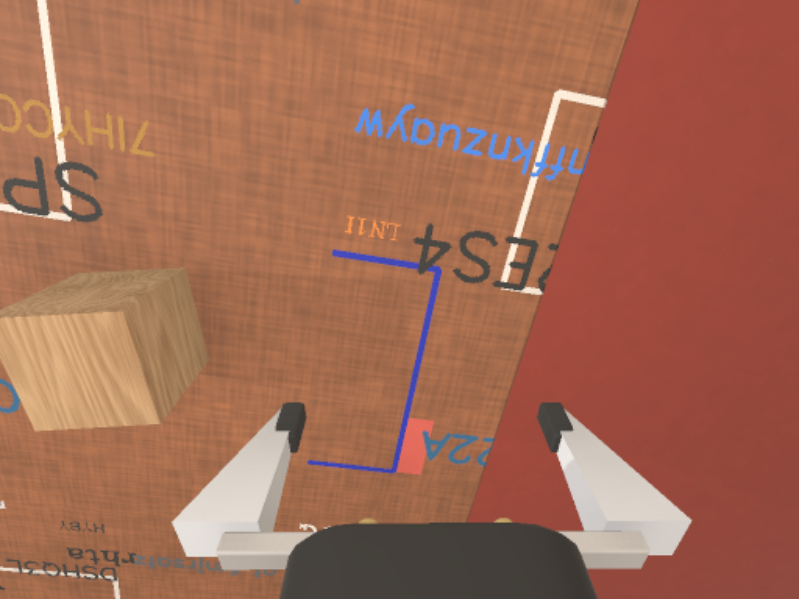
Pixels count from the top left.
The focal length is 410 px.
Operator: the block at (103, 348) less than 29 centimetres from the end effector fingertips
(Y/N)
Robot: Y
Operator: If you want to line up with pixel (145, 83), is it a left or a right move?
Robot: left
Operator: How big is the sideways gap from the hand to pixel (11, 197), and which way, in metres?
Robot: 0.190 left
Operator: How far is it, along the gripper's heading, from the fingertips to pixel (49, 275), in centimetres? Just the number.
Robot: 7.1
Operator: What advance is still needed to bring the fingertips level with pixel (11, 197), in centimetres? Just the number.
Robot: 7.5
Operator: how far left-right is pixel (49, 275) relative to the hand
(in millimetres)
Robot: 185 left
